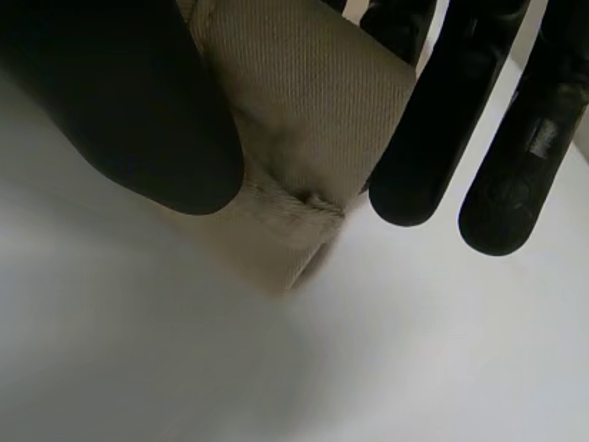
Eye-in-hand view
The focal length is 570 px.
Q1. From where the camera is, is the point at 116,365 the more distant one compared to the point at 302,9?
A. No
B. Yes
A1. B

Q2. Judge whether the point at 270,425 lies more than 7 cm away from the camera.
A. No
B. Yes
A2. B

Q3. Which lies at a shorter distance from the camera: the point at 415,335 or the point at 9,179?
A. the point at 415,335
B. the point at 9,179
A3. B

